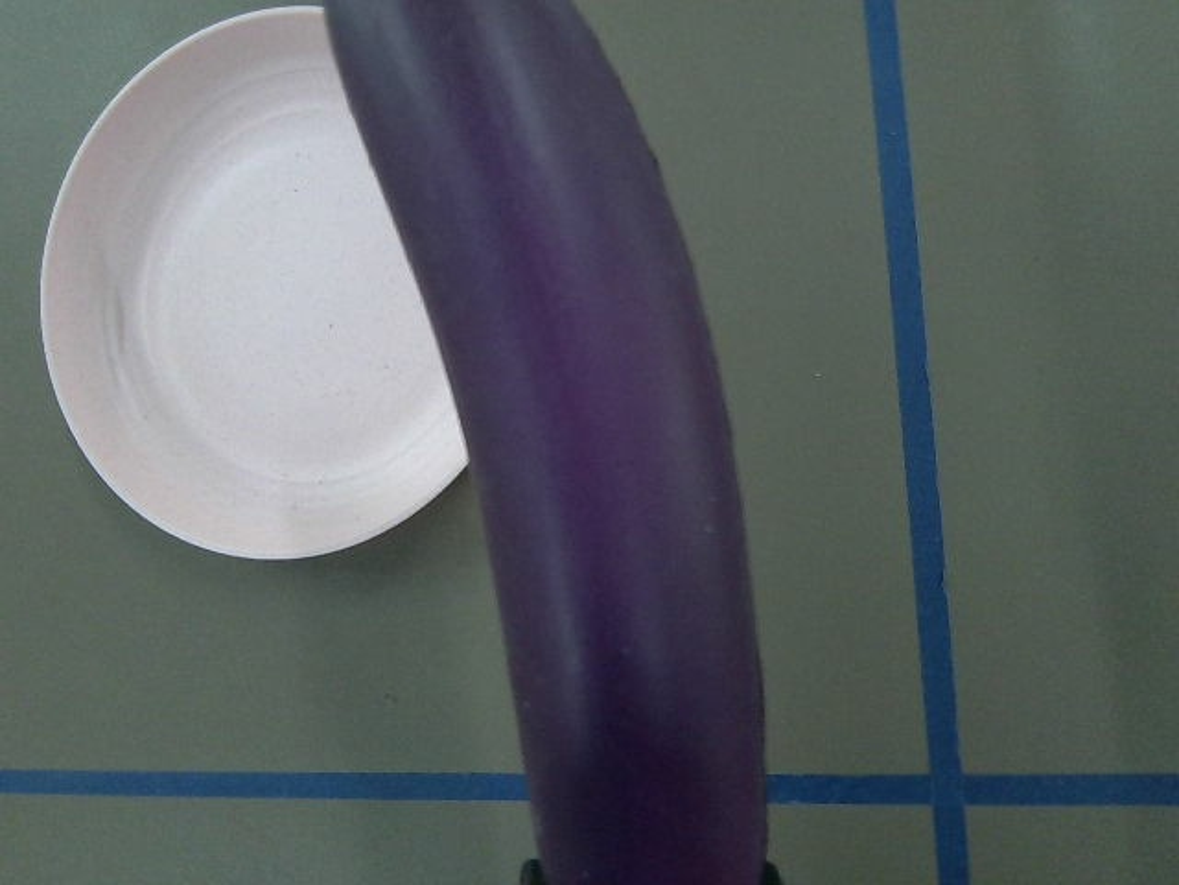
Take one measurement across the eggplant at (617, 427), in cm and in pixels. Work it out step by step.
True size ≈ 3.5 cm
Edge pixels: (471, 461), (724, 403)
Size in pixels = √((724 - 471)² + (461 - 403)²) = 260 px
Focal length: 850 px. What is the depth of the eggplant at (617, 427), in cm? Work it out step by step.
Depth = focal length · true size / size in pixels = 850 · 3.5 / 260 = 11.4 cm
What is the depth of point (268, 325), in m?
0.338
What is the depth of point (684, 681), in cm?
11.0
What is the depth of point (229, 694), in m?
0.346
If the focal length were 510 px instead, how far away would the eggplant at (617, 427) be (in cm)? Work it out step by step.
Depth = focal length · true size / size in pixels = 510 · 3.5 / 260 = 6.9 cm
